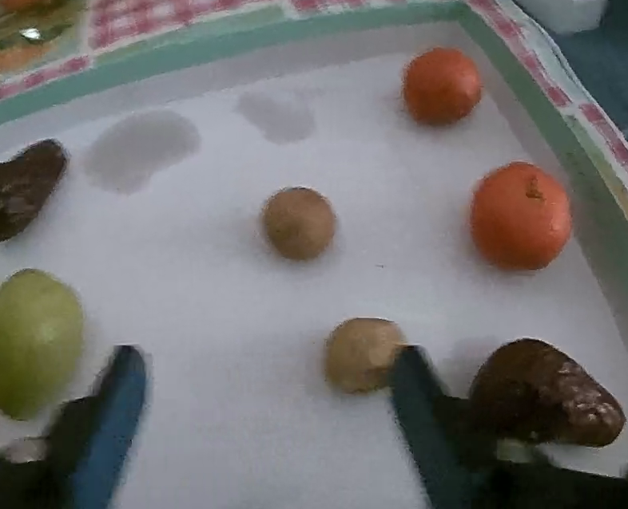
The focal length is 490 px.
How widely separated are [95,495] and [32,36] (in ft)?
1.062

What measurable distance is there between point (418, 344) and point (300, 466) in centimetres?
5.8

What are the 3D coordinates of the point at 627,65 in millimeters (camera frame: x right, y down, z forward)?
(202, -114, 247)

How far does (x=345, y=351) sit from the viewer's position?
5.89 inches

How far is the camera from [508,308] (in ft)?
0.568

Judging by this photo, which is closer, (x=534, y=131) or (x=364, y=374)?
(x=364, y=374)

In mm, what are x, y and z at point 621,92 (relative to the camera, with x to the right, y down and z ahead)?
(182, -91, 235)

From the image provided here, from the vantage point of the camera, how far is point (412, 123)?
0.219 m

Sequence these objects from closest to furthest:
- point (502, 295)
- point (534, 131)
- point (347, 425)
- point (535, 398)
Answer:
1. point (535, 398)
2. point (347, 425)
3. point (502, 295)
4. point (534, 131)

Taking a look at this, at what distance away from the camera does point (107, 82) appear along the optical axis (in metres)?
0.216

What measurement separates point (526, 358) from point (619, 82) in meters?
0.205

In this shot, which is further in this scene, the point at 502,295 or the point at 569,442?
the point at 502,295

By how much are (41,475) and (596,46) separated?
1.114 ft

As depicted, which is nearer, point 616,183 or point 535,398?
point 535,398

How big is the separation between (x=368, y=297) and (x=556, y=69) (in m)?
0.181

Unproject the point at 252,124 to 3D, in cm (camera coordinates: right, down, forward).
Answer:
(-2.8, -6.1, 22.2)

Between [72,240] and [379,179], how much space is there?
0.442ft

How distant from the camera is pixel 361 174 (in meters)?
0.205

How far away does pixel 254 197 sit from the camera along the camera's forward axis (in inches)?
7.91

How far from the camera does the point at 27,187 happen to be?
18.2cm

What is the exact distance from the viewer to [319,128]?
21.9 centimetres

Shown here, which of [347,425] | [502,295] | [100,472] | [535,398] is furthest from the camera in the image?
[502,295]

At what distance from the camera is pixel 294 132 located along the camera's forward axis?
21.8cm
